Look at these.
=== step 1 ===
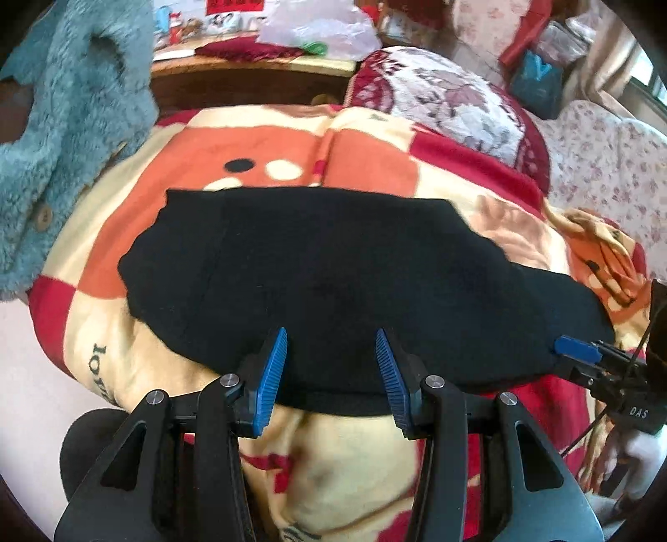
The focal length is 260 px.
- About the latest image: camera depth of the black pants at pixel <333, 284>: 15.0 cm
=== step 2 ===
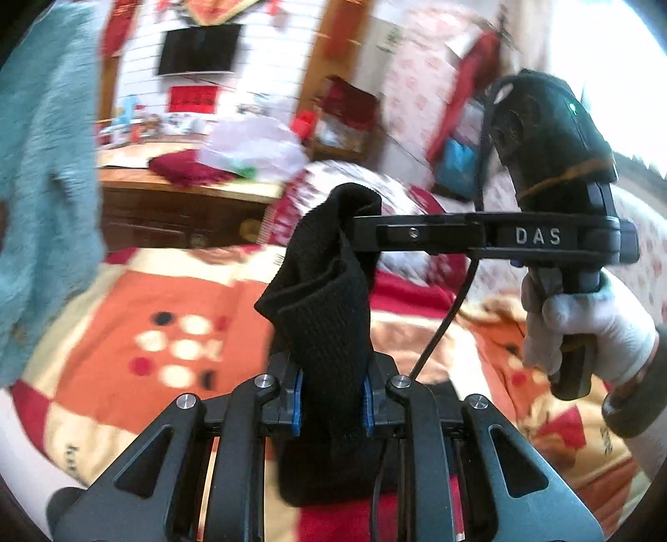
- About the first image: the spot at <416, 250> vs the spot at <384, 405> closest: The spot at <384, 405>
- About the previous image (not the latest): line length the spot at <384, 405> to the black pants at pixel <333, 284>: 7.6 cm
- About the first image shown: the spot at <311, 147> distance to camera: 27.0 cm
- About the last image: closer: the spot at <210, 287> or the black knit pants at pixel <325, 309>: The black knit pants at pixel <325, 309>
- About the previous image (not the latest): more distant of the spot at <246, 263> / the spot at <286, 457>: The spot at <246, 263>
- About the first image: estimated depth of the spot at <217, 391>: 7.1 cm
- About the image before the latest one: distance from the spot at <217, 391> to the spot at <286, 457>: 7.8 cm
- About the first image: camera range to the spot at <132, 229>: 18.0 cm
